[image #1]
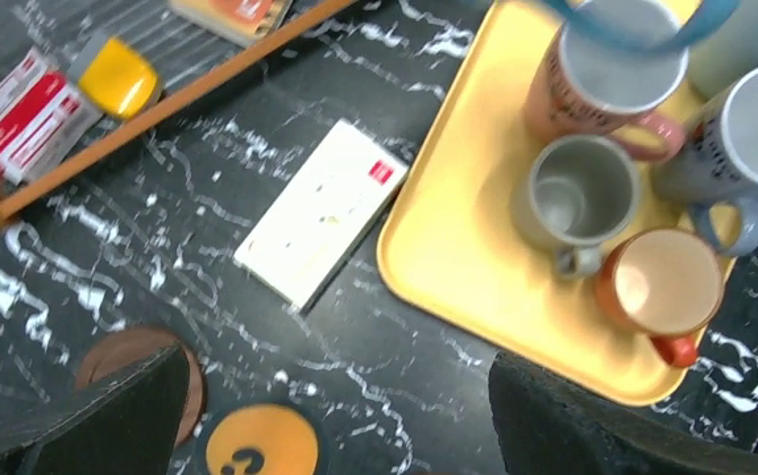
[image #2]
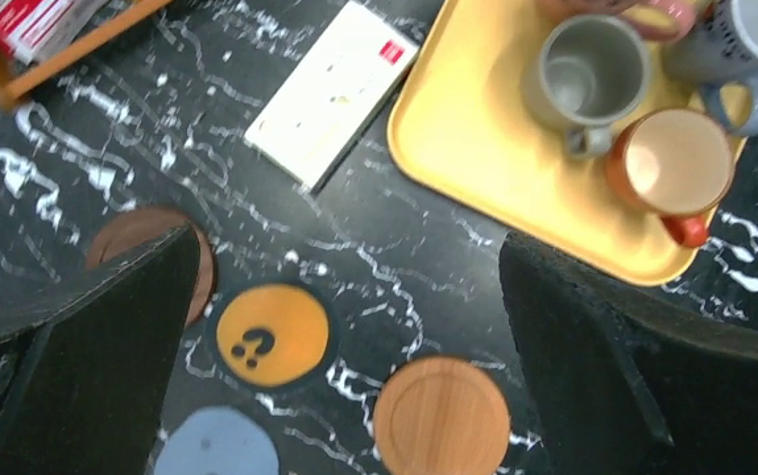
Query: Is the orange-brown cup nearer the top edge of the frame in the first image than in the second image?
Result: no
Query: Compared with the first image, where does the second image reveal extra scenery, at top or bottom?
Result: bottom
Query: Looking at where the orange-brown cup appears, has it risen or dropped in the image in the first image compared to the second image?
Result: dropped
